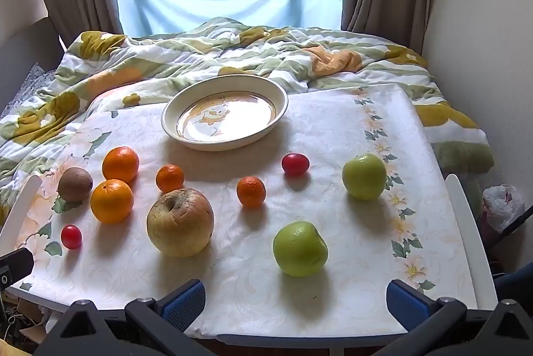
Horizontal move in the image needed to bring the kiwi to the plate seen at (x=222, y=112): right.
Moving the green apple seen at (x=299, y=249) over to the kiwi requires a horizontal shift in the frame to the left.
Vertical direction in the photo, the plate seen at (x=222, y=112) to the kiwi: down.
